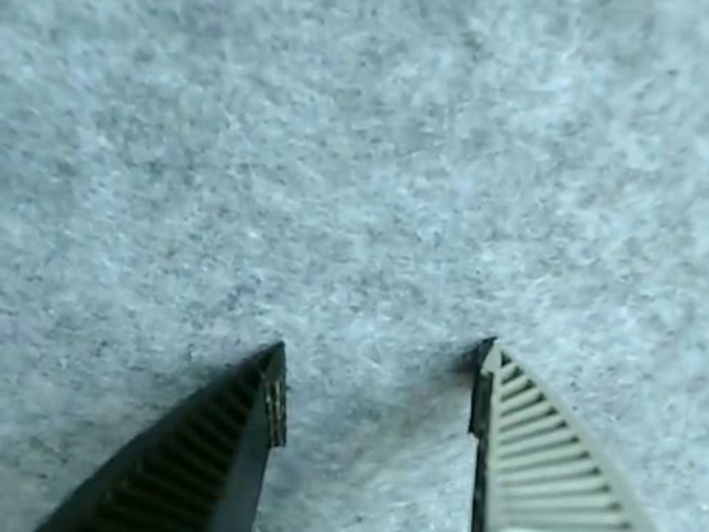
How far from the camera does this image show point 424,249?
13.2cm

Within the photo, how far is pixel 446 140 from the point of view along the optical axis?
0.12m

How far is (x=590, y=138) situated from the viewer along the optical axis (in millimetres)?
122

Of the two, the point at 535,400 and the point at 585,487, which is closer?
the point at 585,487

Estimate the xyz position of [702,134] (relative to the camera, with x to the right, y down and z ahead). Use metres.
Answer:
(0.065, -0.025, 0.123)

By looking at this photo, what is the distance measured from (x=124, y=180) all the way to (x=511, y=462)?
84 mm

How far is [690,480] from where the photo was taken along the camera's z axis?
18.0cm

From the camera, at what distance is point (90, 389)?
14.6cm

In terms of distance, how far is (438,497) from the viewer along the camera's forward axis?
0.18m

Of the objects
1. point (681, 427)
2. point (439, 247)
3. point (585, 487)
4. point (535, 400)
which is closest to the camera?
point (585, 487)

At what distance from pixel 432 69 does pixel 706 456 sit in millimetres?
133

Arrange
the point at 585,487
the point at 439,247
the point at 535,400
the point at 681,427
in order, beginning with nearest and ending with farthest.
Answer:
1. the point at 585,487
2. the point at 535,400
3. the point at 439,247
4. the point at 681,427

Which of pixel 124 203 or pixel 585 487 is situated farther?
pixel 124 203

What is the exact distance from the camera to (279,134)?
0.379 feet

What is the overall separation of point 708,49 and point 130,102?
0.10 m

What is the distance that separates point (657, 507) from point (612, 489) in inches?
4.45

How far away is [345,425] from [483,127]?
0.263 ft

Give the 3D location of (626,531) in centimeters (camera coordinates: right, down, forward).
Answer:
(3.5, 3.4, 8.3)

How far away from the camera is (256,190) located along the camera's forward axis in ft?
0.40

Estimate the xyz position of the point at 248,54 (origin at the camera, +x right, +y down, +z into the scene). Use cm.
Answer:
(-1.8, -3.6, 10.7)

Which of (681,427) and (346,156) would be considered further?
(681,427)

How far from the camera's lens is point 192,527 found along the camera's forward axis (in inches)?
3.37

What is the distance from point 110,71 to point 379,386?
0.09 metres
